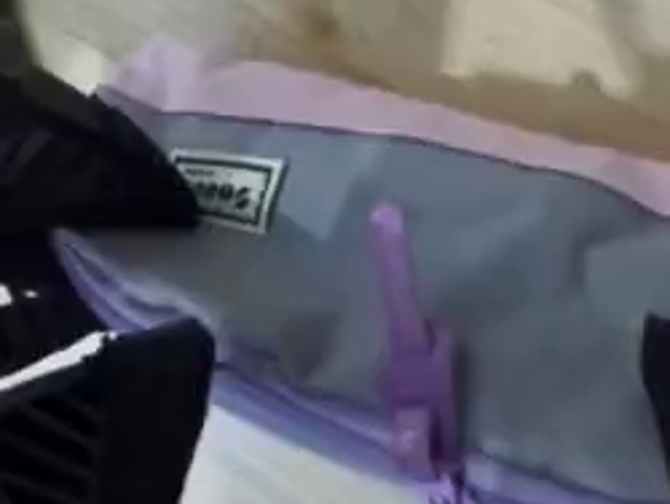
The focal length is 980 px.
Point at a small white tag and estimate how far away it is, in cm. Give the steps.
Location: (237, 180)
Endpoints: (217, 224), (228, 152)
Span in pixels = √((228 - 217)² + (224 - 152)²) = 73 px
Actual span ≈ 1.9 cm
Distance = focal length × actual span / span in pixels = 980 × 1.9 / 73 = 25.5 cm
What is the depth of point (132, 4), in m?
0.33
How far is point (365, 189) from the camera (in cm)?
24.7
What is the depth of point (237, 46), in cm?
31.4
